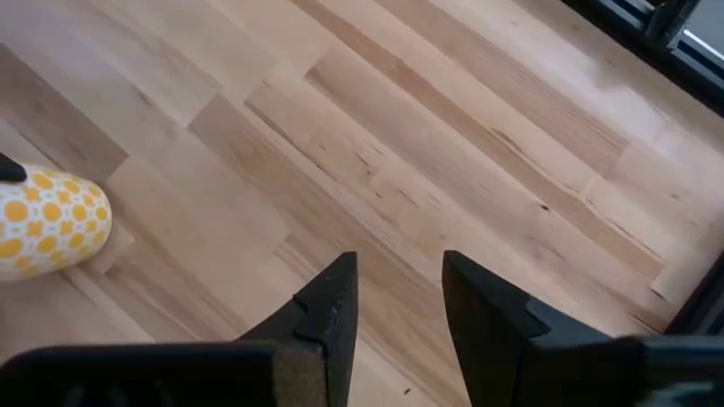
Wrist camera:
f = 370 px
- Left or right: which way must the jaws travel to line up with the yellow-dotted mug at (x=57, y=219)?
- Left.
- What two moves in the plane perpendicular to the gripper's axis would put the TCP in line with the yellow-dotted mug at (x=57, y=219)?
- Left: 201 millimetres, then down: 31 millimetres.
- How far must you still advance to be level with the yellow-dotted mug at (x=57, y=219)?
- Around 109 millimetres.
